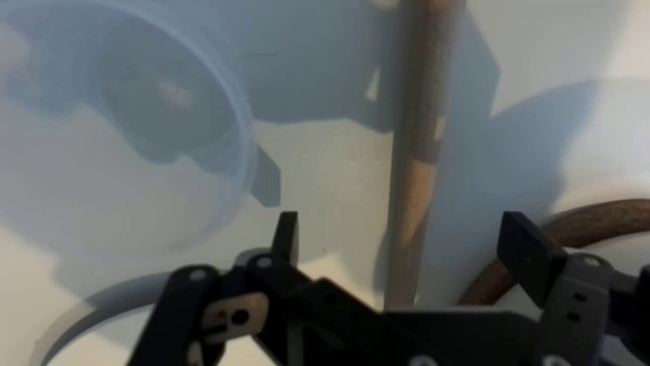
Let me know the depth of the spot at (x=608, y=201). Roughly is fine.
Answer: about 8 in
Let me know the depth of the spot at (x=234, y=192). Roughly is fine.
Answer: about 7 in
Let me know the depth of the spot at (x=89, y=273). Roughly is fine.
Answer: about 7 in
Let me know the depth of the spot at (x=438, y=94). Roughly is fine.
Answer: about 6 in
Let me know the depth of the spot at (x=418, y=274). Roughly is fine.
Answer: about 8 in
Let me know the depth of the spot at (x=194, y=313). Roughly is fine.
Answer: about 4 in
